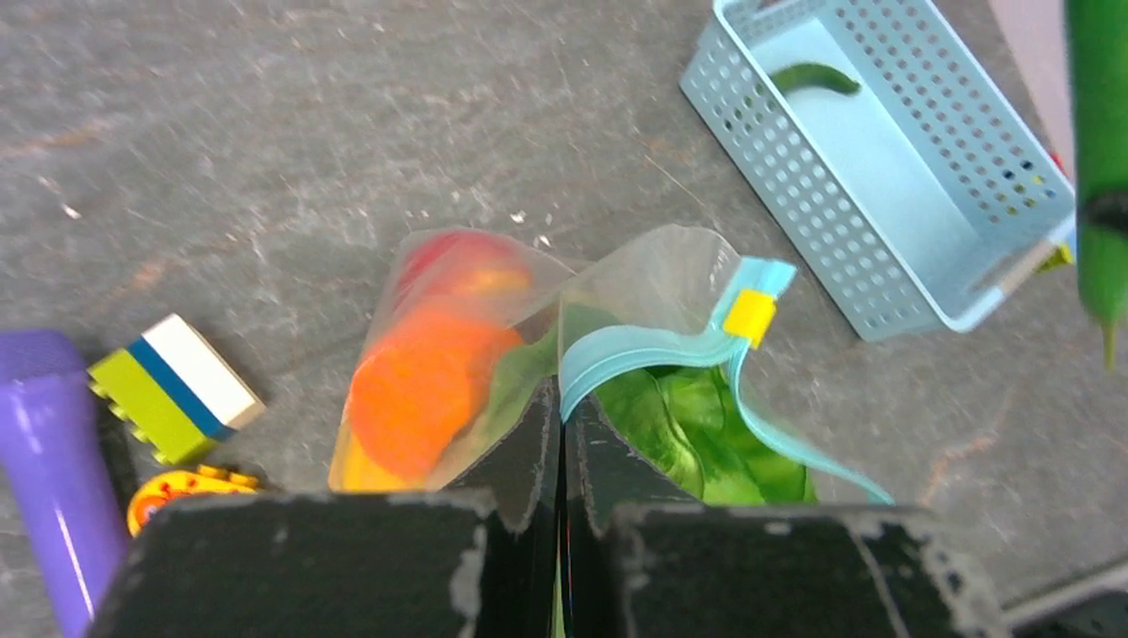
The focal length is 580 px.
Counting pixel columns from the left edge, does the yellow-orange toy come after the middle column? no
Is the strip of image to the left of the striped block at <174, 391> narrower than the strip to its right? yes
